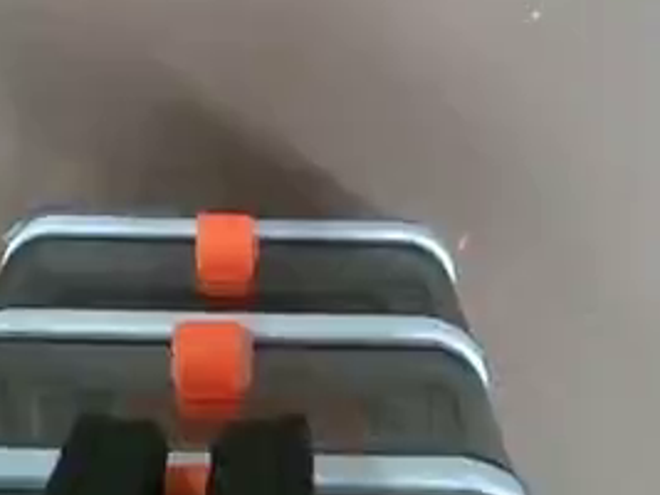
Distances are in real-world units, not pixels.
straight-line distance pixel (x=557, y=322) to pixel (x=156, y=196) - 12.6 cm
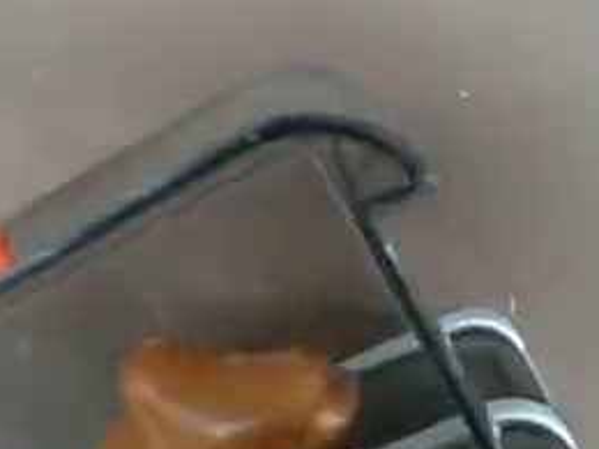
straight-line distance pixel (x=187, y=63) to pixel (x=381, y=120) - 5.6 cm
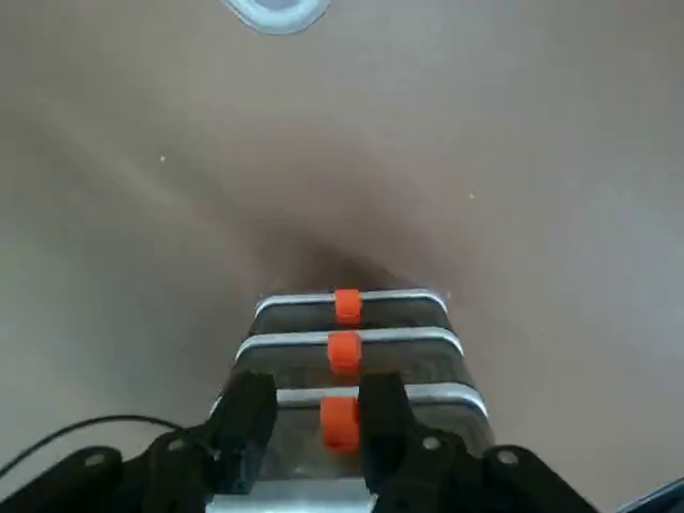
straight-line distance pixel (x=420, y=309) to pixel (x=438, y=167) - 8.8 cm
